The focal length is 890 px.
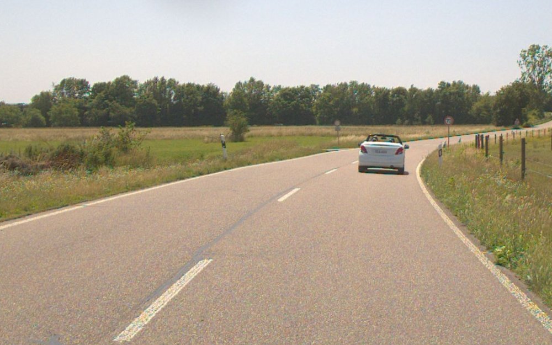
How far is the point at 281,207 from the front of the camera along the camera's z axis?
1697cm

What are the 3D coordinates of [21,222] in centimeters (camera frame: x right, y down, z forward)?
(-374, 69, 1359)

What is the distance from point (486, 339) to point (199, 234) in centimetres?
669

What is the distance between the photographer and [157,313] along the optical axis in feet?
24.1

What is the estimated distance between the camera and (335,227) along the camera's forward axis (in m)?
13.6

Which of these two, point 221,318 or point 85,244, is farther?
point 85,244

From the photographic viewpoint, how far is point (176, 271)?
9373 mm

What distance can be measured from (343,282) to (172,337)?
2585 millimetres

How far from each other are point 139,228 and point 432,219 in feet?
16.4

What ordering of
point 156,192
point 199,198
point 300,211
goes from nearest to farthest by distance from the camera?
point 300,211
point 199,198
point 156,192

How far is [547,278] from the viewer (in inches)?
326

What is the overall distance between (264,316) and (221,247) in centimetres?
407

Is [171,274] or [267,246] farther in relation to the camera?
[267,246]

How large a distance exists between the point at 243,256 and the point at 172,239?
1785 mm

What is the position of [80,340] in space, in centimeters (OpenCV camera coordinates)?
(-136, 112, 647)

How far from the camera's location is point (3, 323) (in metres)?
6.92

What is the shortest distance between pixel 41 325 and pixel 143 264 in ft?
9.78

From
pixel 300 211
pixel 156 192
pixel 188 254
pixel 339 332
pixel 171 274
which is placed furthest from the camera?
pixel 156 192

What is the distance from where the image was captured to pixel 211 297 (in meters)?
8.04

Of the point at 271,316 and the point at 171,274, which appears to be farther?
the point at 171,274

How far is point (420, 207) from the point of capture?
17.4 metres

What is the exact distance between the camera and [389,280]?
893cm

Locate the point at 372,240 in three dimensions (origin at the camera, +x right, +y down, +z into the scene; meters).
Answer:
(1.31, 0.88, 12.10)
